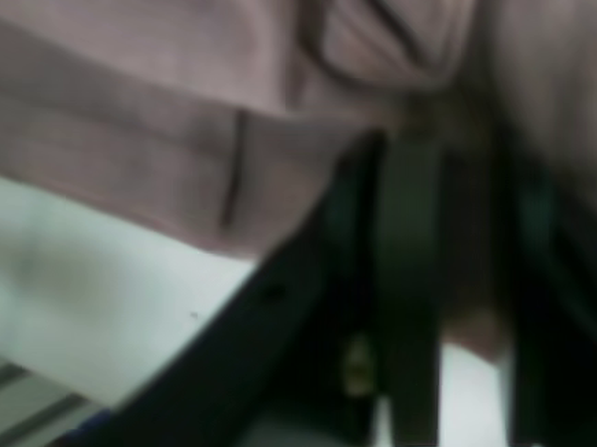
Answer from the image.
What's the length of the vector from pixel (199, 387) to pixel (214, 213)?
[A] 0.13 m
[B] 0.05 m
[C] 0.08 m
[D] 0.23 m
C
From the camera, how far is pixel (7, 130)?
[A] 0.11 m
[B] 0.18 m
B
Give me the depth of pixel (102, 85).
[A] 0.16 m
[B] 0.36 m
A
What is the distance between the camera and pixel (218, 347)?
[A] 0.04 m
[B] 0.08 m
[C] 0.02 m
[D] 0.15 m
B
